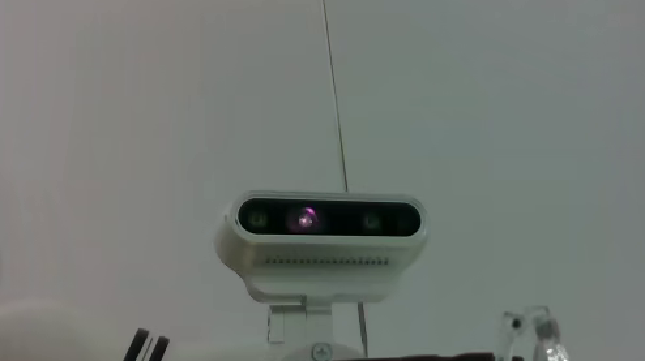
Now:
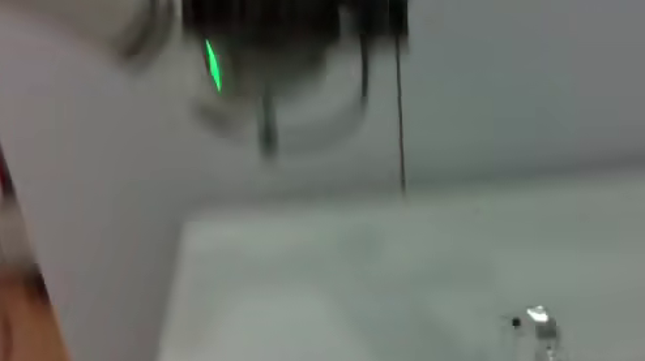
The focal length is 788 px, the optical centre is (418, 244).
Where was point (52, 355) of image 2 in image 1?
out of view
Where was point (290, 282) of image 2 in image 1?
out of view
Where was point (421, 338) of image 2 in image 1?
out of view
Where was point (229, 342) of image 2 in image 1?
out of view
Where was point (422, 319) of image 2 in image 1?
out of view
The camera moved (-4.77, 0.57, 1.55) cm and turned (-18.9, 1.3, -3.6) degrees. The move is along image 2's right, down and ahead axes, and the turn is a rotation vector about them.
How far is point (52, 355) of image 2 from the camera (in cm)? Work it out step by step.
In image 1: out of view, so can't triangulate
Estimated depth: about 157.7 cm
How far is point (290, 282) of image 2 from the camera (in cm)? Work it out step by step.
In image 1: out of view, so can't triangulate
Estimated depth: about 67.4 cm
